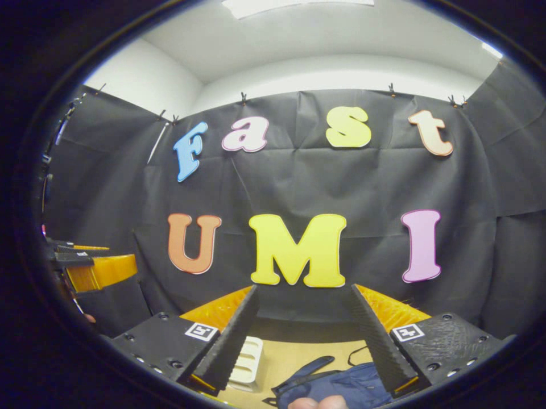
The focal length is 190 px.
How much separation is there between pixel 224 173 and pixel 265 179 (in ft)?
0.666

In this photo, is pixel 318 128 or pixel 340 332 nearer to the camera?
pixel 340 332

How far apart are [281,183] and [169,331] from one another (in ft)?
2.304

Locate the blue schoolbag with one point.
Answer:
[339, 386]

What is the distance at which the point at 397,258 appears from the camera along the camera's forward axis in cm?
52.0

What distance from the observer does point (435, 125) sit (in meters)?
0.556

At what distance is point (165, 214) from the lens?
2.848ft

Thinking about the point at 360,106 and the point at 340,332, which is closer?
the point at 340,332

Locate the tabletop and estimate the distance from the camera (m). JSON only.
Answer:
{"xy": [305, 352], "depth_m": 0.543}

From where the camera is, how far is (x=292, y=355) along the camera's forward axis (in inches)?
20.58

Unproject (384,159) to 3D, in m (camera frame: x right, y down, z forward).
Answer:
(0.427, -0.215, 0.624)

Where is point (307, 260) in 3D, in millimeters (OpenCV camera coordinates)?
(123, 226, 634)

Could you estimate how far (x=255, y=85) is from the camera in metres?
1.129

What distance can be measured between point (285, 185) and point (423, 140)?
0.650 metres

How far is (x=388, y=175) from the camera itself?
1.995ft

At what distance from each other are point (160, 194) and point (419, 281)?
1301 millimetres

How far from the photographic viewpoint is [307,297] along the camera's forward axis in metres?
0.598

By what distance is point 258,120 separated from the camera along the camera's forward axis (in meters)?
0.851
